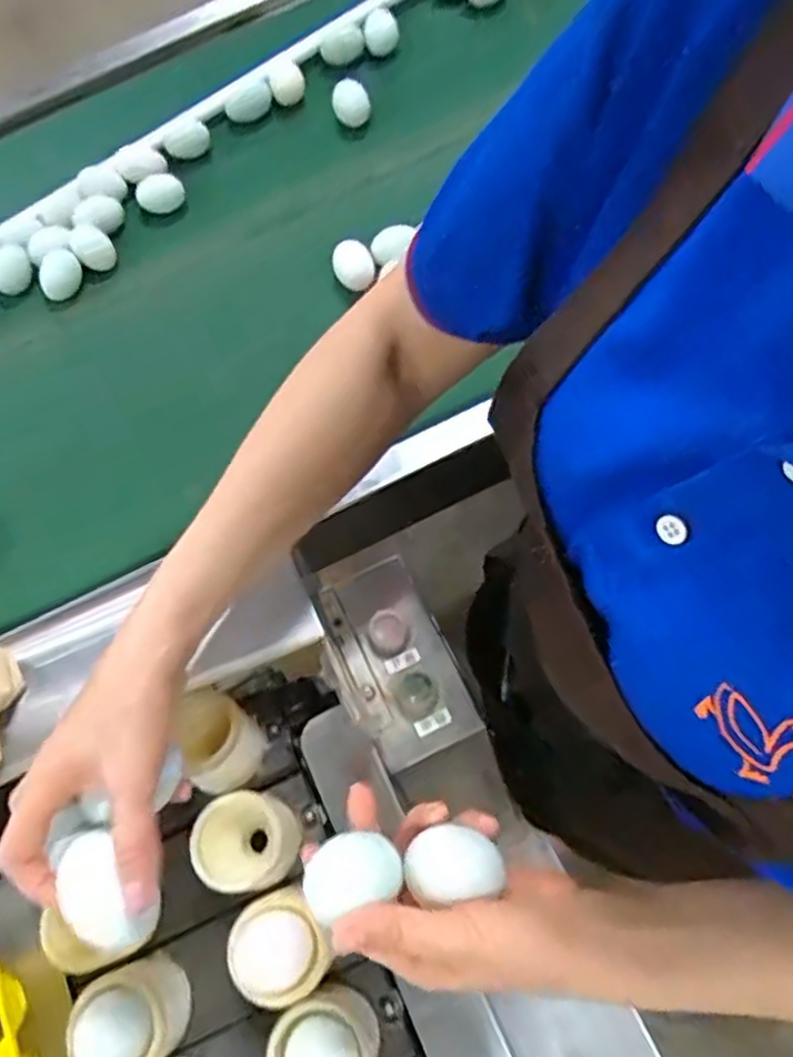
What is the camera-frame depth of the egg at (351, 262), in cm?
79.0
